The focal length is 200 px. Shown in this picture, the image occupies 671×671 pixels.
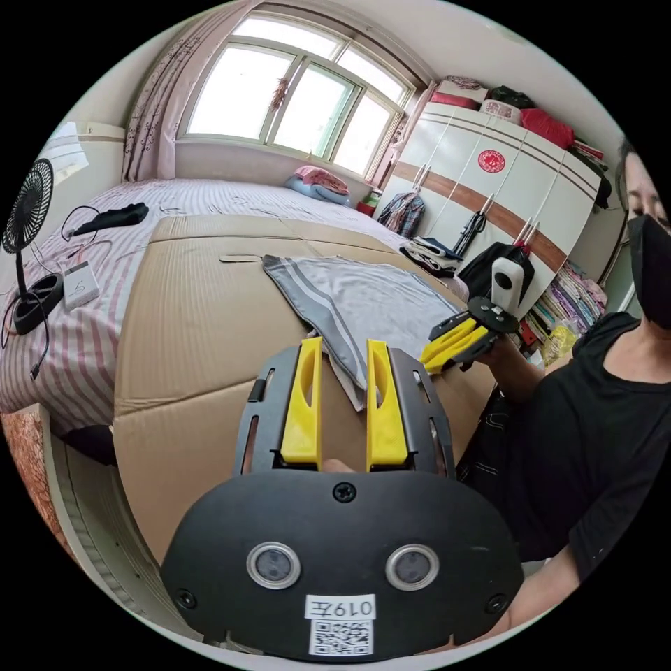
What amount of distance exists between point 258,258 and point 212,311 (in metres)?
0.269

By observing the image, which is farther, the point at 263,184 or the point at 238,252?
the point at 263,184

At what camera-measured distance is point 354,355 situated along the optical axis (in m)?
0.358

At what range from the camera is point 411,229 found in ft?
8.080

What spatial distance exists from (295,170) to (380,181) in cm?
175.6

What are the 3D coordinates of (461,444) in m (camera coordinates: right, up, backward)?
(0.240, -0.204, -0.309)

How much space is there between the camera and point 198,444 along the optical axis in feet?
0.574

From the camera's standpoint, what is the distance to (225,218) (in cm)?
68.0

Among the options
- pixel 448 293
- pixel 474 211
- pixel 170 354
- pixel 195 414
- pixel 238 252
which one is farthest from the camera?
pixel 474 211

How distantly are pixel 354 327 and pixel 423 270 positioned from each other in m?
0.926

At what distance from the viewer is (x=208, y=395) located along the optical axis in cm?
22.1

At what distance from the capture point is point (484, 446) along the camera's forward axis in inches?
11.49

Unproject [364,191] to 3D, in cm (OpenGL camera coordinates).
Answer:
(44.8, 263.8, -288.4)

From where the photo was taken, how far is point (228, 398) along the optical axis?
23.0 centimetres

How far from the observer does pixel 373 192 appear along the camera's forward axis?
115.11 inches

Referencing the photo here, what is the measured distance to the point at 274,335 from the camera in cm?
33.7

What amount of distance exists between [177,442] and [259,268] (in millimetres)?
447

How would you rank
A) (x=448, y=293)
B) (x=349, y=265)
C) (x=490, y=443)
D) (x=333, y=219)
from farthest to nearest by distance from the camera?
(x=333, y=219)
(x=448, y=293)
(x=349, y=265)
(x=490, y=443)

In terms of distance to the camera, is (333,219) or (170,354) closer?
(170,354)

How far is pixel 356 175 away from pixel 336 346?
3.951 m

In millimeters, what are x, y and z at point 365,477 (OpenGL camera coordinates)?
(8, -41, -51)

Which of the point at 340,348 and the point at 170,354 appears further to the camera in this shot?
the point at 340,348

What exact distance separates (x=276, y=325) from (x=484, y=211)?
9.483 ft
